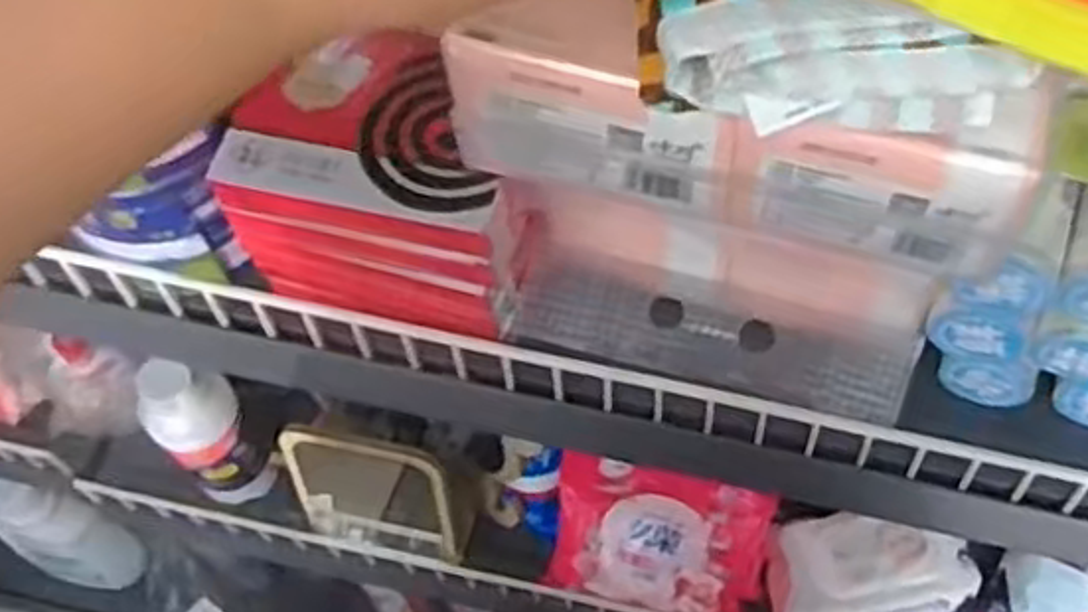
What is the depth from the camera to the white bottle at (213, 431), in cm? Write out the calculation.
Edges: (141, 363), (269, 491)
Real span parallel to the image plane ≈ 13.8 cm
Apparent span = √((269 − 141)² + (491 − 363)²) = 181 px
Focal length ≈ 1180 px
Distance from the camera = focal length × real span / apparent span = 1180 × 13.8 / 181 = 90.0 cm
